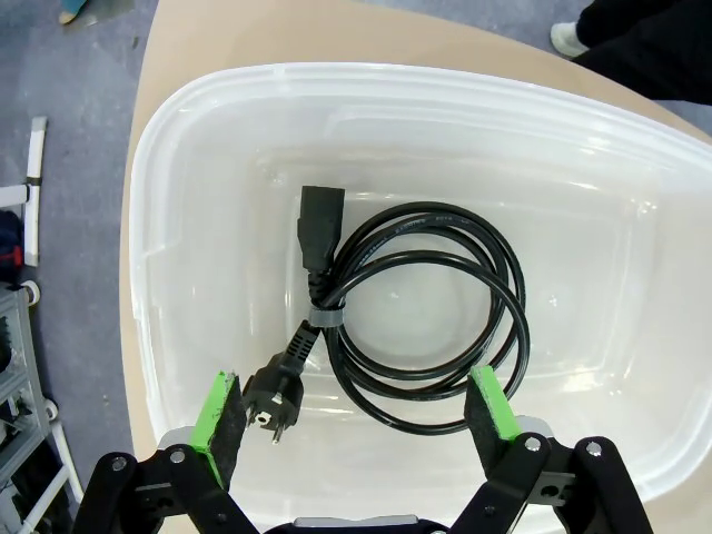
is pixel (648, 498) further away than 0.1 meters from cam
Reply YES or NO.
YES

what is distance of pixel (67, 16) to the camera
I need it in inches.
34.6

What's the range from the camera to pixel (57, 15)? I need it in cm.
89.3

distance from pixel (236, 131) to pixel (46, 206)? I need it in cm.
133.0

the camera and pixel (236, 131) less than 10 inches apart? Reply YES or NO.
YES

